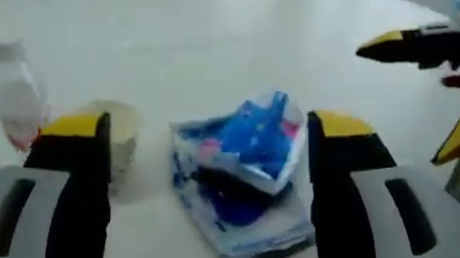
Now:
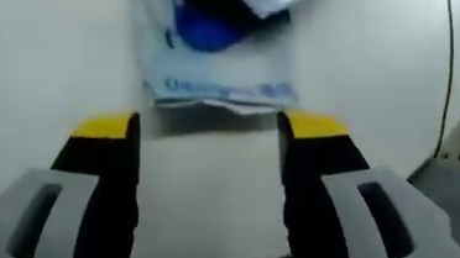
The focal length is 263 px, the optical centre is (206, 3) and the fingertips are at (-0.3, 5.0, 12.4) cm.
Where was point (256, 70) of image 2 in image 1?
[283, 222]
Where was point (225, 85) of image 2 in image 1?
[269, 238]
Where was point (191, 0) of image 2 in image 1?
[225, 200]
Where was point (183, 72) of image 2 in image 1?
[240, 240]
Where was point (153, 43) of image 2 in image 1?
[214, 232]
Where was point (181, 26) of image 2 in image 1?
[224, 216]
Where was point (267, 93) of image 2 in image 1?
[296, 230]
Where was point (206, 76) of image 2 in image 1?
[255, 237]
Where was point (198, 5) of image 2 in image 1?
[230, 201]
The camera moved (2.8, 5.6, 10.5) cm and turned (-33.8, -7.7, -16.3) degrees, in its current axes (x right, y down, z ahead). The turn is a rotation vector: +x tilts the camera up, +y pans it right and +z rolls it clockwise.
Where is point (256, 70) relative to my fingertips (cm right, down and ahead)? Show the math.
In image 1: (283, 222)
Lens distortion: too large to triangulate
Depth by eye ≈ 17.5 cm
Right of the camera ≈ 3.5 cm
Down from the camera ≈ 4.7 cm
Offset = (right, down, depth) - fingertips = (3.5, 4.7, 17.5) - (-0.3, 5.0, 12.4) = (3.8, -0.3, 5.1) cm
Would closing now pinch that exact spot? no
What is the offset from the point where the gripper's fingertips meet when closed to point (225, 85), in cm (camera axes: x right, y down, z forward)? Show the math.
In image 1: (269, 238)
Lens distortion: too large to triangulate
Depth by eye ≈ 15.8 cm
Right of the camera ≈ 1.2 cm
Down from the camera ≈ 5.1 cm
Offset = (right, down, depth) - fingertips = (1.2, 5.1, 15.8) - (-0.3, 5.0, 12.4) = (1.5, 0.1, 3.4) cm
Would closing now pinch that exact spot? no
